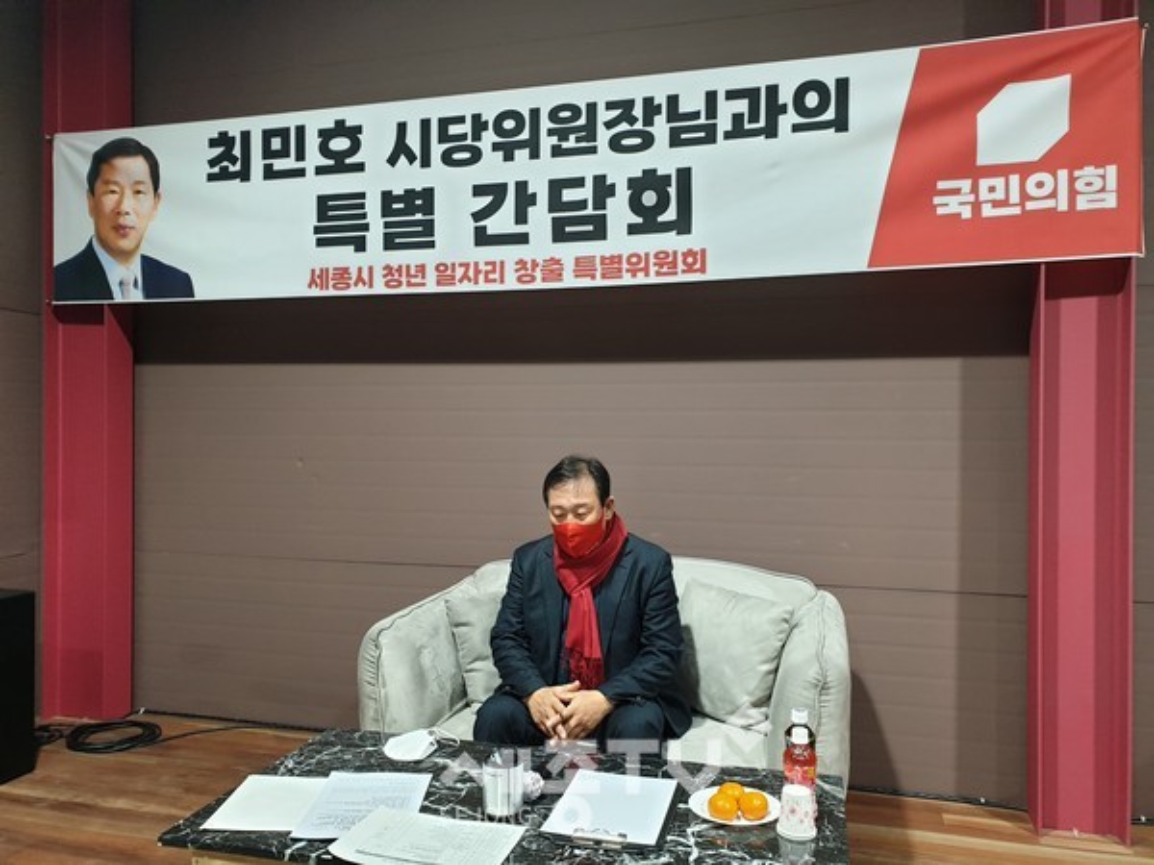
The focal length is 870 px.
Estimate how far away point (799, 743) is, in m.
1.613
